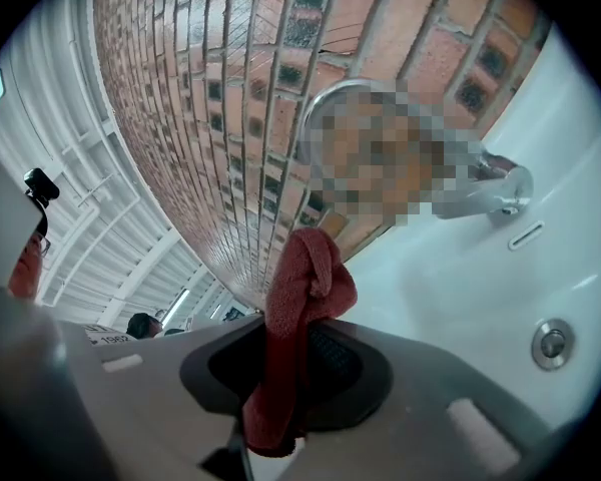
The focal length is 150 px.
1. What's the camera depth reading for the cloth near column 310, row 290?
roughly 9.5 centimetres
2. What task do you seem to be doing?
Wiping or cleaning a sink
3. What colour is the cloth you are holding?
The cloth is dark red.
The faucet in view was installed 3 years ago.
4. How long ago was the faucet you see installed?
It was installed 3 years ago.
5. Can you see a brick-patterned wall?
Yes, behind the basin
